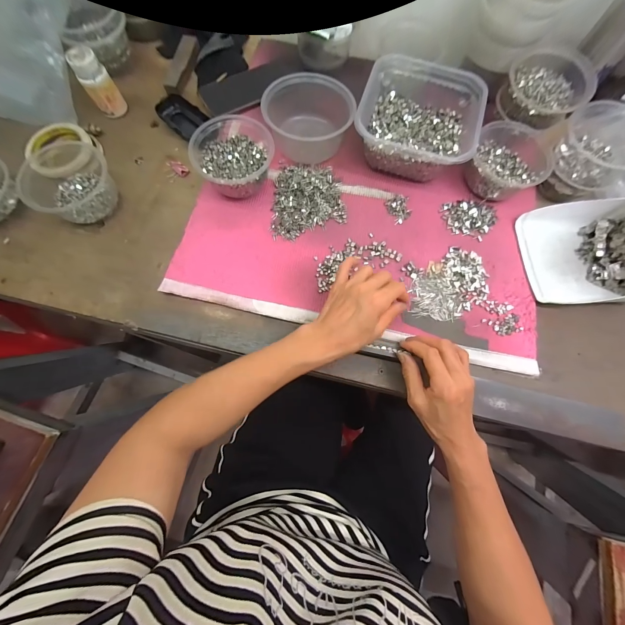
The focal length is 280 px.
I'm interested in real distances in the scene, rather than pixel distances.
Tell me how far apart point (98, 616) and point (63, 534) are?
69 mm

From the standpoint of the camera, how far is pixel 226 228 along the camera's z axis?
43.2cm

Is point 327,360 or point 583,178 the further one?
point 583,178

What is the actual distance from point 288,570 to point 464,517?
0.20 meters

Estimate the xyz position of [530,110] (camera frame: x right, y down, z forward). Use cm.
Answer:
(31.9, -29.7, 41.5)

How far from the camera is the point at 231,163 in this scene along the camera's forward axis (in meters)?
0.43

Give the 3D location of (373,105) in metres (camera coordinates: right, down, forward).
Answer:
(0.095, -0.325, 0.443)

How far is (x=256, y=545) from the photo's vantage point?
245 millimetres

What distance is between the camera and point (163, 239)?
433 mm

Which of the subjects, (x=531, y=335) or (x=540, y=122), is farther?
(x=540, y=122)

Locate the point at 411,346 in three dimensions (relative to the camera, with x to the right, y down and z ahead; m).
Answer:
(0.119, 0.041, 0.341)

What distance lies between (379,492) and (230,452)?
26.5cm

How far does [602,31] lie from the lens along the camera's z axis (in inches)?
16.47

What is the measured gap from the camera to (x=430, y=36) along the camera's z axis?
1.549ft

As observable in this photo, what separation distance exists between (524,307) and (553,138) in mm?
268

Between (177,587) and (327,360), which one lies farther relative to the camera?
(327,360)

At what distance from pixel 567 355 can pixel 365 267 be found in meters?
0.32

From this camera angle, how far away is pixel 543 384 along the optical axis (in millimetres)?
388

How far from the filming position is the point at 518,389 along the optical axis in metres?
0.37

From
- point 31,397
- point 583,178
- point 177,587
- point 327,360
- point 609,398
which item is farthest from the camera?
point 31,397

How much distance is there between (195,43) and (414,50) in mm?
397

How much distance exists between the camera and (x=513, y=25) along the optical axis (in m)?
0.41

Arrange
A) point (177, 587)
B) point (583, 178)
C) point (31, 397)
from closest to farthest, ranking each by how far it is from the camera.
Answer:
point (177, 587), point (583, 178), point (31, 397)
